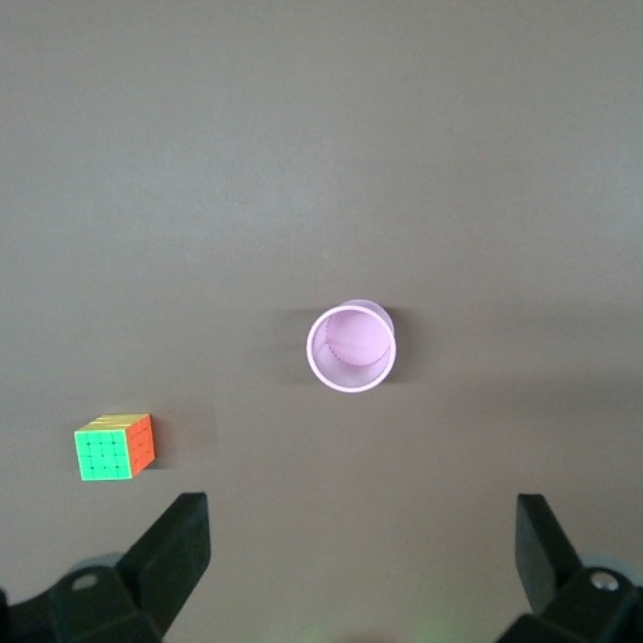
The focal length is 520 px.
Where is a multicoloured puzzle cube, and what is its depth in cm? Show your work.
Location: (115, 445)
Endpoints: (111, 414), (118, 478)
Size in the image = √((118 − 111)² + (478 − 414)²) = 64 px
Actual size ≈ 7.9 cm
Distance = focal length × actual size / size in the image = 520 × 7.9 / 64 = 64.2 cm
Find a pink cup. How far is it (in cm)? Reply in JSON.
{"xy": [352, 340], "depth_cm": 62.0}
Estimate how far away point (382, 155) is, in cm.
59.4
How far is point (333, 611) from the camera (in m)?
0.68
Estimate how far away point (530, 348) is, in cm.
62.5
